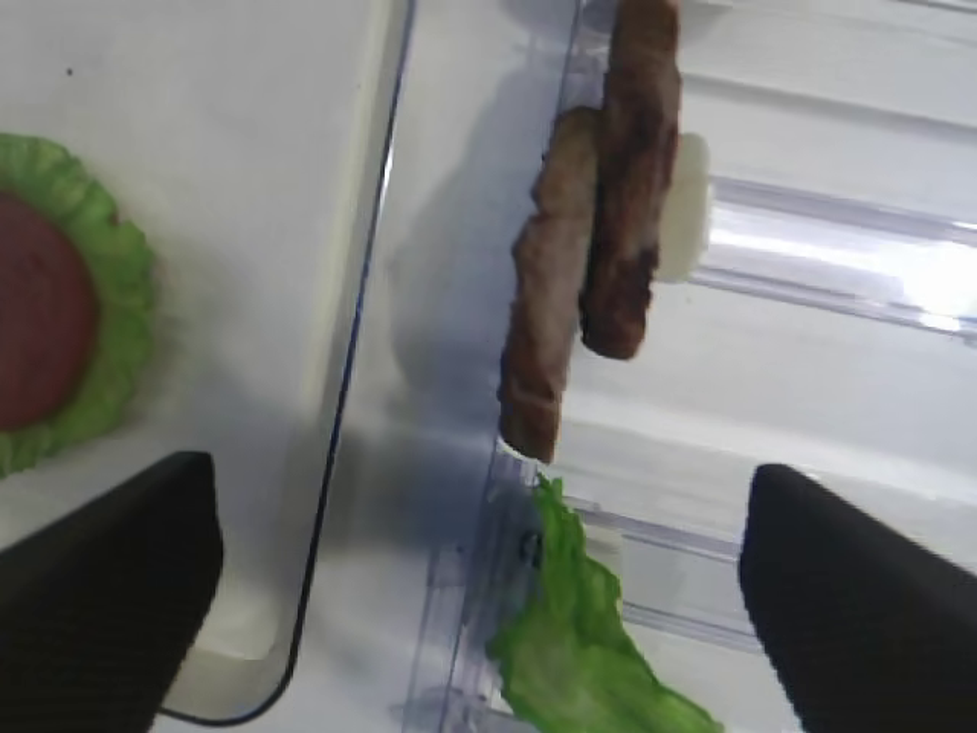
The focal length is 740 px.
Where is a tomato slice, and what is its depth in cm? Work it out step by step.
Position in the image: (38, 304)
Edge pixels: (49, 222), (49, 413)
Size in pixels = 413 - 222 = 191 px
Actual size ≈ 6.2 cm
Distance from the camera = focal length * actual size / size in pixels = 740 * 6.2 / 191 = 24.0 cm
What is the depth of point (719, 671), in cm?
25.4
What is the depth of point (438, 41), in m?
0.25
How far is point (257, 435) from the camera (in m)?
0.27
